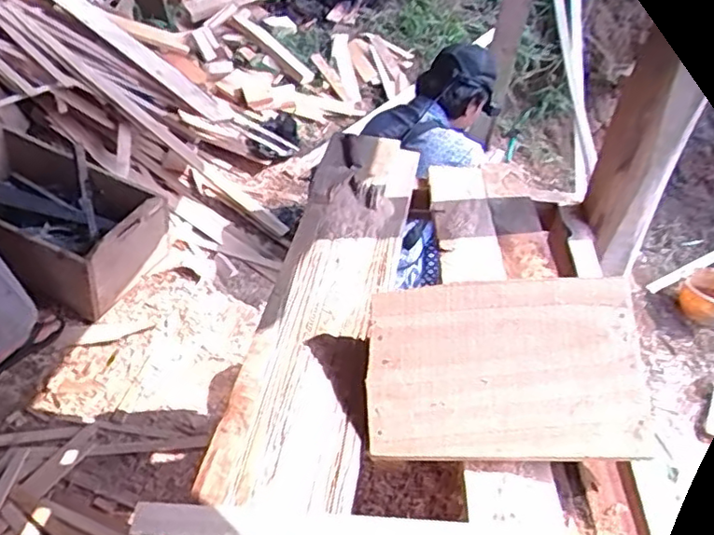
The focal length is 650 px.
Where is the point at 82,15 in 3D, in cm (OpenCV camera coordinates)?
(-101.3, -93.2, 238.4)

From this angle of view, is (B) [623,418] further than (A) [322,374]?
No

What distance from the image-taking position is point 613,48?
6.869ft

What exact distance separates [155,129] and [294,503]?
1.776 m

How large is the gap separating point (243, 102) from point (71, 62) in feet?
1.923

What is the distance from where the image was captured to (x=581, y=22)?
2.159m

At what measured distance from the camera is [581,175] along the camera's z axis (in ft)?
7.631

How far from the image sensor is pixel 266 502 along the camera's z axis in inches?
24.41

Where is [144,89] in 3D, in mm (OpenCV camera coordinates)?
(-726, -606, 2202)

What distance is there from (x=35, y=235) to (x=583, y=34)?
180.8cm

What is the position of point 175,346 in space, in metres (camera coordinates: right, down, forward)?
(-0.457, 0.199, 1.628)

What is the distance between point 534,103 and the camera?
7.590 ft

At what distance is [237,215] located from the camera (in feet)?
6.650

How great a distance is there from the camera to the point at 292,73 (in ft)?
7.956

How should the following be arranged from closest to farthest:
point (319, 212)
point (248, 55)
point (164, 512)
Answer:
point (164, 512), point (319, 212), point (248, 55)

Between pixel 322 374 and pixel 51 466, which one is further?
pixel 51 466

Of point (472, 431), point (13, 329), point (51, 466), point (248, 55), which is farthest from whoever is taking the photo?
point (248, 55)

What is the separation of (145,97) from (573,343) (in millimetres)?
1906

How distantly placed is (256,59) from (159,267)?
1043 mm

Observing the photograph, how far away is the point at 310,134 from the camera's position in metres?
2.253

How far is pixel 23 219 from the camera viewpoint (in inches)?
65.13

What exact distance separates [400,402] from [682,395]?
1.673 m
